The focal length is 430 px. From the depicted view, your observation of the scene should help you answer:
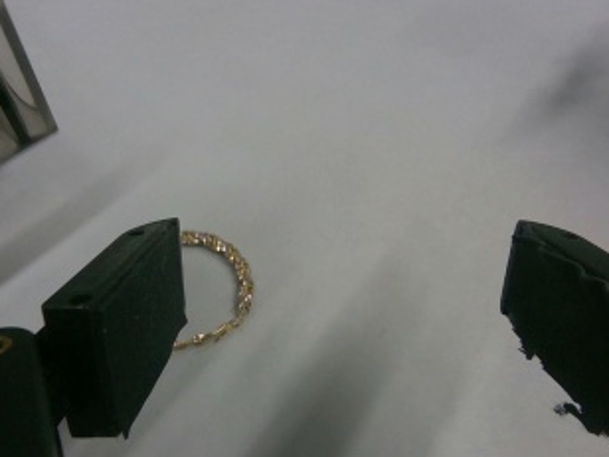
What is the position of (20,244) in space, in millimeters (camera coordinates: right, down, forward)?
(-98, 5, 147)

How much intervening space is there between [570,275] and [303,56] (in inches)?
7.25

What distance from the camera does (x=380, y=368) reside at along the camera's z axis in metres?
0.141

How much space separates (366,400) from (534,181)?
5.18 inches

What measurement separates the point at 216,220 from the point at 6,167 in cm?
8.3

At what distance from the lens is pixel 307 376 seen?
5.36 inches

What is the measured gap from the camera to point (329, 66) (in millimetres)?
223

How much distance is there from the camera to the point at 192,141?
0.183m

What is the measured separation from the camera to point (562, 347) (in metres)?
0.080

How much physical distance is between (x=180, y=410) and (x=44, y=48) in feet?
0.591

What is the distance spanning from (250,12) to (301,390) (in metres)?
0.204

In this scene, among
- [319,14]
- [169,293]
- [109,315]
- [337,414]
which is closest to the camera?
[109,315]

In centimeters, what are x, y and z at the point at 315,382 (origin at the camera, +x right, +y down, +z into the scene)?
(0.3, 4.9, 13.5)

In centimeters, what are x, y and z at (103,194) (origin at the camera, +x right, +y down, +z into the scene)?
(-7.6, -1.3, 16.2)

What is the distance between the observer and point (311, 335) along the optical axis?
144mm

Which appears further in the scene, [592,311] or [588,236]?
[588,236]

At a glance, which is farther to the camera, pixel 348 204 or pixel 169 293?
pixel 348 204

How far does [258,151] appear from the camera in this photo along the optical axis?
0.185 meters

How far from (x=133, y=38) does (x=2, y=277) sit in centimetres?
13.5

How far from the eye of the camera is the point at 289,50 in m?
0.226

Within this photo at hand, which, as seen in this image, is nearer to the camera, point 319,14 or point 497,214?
point 497,214

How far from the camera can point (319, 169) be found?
0.184m

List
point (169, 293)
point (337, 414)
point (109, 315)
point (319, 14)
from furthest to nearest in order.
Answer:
1. point (319, 14)
2. point (337, 414)
3. point (169, 293)
4. point (109, 315)
